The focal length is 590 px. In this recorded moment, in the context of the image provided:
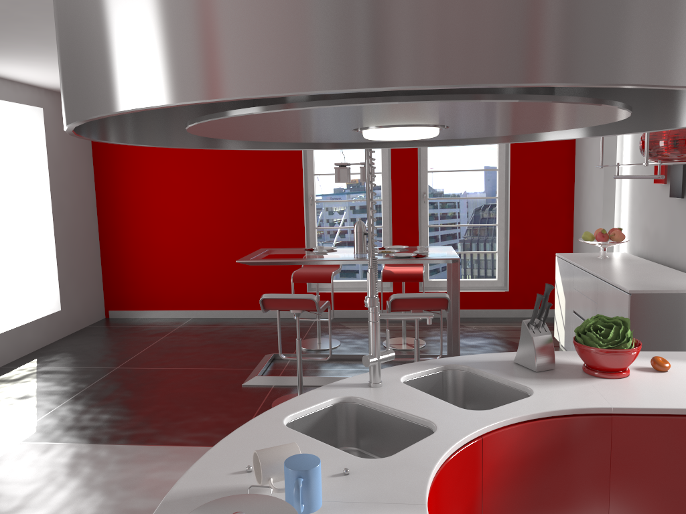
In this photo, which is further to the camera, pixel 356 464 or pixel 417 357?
pixel 417 357

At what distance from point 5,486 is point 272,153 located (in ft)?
14.5

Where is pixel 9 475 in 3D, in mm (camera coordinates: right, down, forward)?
(-1877, 1229, 3339)

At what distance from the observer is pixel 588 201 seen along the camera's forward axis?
5.98 metres

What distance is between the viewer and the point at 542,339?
86.6 inches

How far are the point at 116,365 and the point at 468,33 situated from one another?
18.2ft

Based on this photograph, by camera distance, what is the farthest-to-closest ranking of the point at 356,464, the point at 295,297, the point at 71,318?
1. the point at 71,318
2. the point at 295,297
3. the point at 356,464

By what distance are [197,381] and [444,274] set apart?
3.21 m

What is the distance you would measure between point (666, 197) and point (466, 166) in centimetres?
238

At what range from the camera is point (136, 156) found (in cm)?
694

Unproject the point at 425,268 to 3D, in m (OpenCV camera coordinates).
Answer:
(0.96, 0.14, 6.87)

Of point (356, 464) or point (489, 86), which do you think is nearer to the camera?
point (489, 86)

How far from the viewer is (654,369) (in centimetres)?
218

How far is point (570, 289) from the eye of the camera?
16.3 ft

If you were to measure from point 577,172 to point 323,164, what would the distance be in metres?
2.78

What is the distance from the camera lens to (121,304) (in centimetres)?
720

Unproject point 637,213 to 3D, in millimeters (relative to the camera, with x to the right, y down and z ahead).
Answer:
(2610, -389, 5267)

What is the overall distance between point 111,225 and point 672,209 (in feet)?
19.2

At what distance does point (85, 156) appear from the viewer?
269 inches

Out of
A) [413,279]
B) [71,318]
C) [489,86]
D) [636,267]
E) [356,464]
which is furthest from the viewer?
[71,318]

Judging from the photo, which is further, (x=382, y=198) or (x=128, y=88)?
(x=382, y=198)

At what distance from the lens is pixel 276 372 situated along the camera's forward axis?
16.4 feet

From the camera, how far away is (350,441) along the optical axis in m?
2.01
